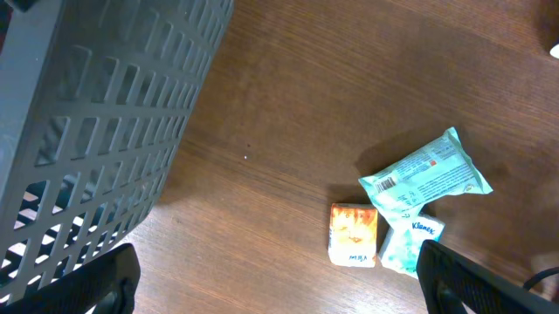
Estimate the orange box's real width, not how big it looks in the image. 5.6 cm
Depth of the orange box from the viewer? 34.3 cm
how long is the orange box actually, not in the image 7.8 cm
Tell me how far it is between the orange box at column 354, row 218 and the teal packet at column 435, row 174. 10.5 cm
